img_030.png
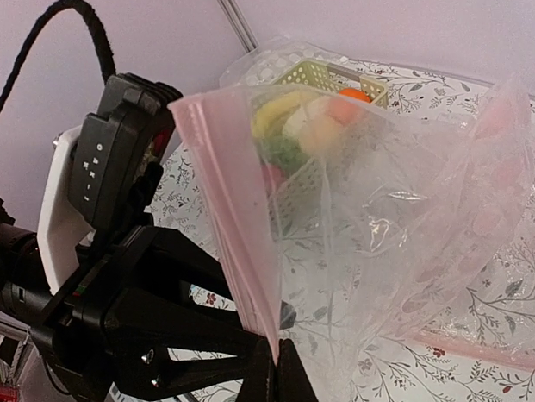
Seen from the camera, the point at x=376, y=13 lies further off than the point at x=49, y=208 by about 15.4in.
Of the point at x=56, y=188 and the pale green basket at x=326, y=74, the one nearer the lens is the point at x=56, y=188.
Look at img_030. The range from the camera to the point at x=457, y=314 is 11.0in.
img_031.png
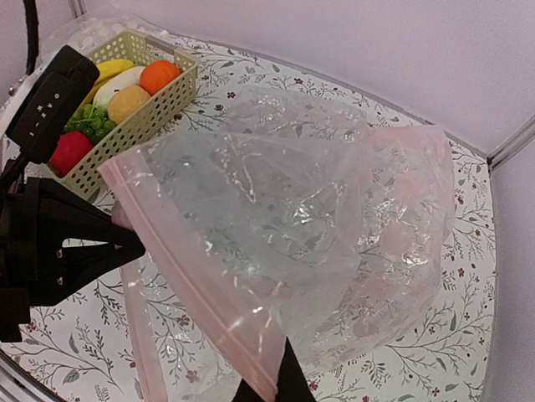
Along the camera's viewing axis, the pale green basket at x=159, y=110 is 16.1in out.
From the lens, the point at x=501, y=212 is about 19.7in away.
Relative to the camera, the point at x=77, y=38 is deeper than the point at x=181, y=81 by 2.7in.
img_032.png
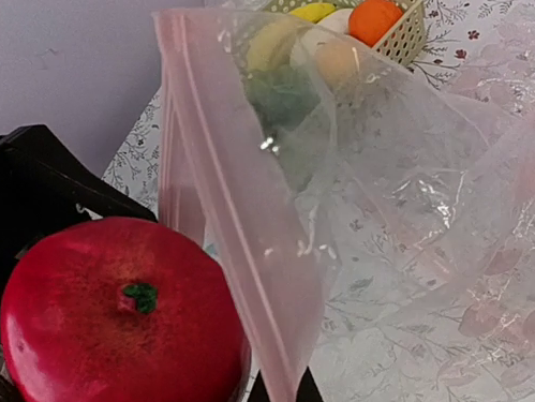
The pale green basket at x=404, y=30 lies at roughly 14.5in from the camera.
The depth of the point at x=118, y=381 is 2.7in.
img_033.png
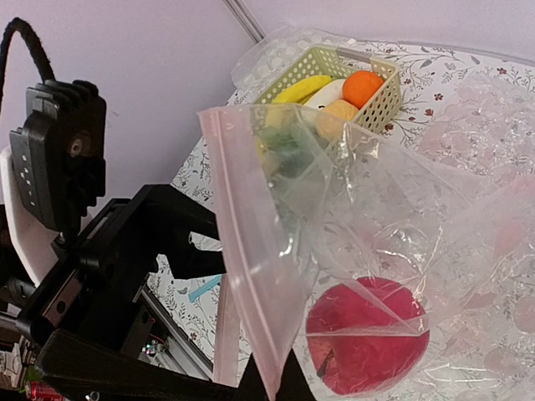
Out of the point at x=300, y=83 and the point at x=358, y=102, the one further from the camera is the point at x=300, y=83.
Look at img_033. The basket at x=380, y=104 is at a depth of 15.4in.
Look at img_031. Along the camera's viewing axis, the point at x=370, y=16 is 17.1in out.
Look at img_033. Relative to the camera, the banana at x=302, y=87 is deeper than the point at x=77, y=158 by 15.4in.
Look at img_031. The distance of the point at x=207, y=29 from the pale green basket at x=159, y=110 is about 11.6in.
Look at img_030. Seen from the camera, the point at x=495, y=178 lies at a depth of 13.1in.
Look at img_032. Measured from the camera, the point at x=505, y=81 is 13.8in away.
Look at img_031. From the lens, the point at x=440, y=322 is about 14.6in away.
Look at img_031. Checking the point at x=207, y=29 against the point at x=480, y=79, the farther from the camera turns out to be the point at x=207, y=29.
